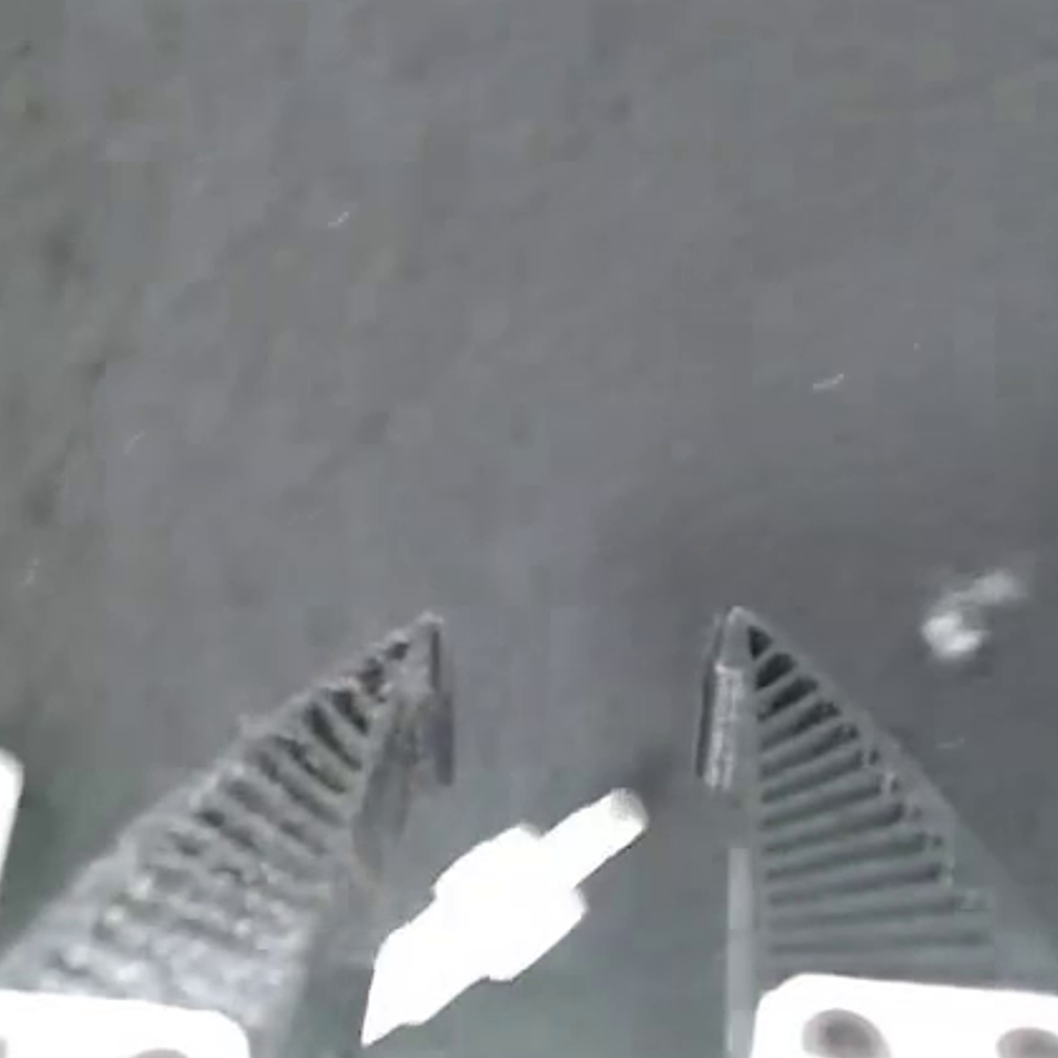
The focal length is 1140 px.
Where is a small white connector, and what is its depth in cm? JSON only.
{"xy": [503, 900], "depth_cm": 15.4}
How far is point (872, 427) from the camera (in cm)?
15.0
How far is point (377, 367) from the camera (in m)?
0.158
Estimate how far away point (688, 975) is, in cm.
15.0
